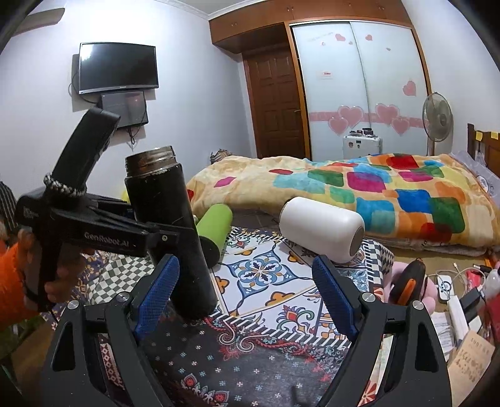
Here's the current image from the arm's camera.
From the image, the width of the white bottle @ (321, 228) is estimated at 3 inches.
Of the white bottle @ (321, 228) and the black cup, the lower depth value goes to the black cup.
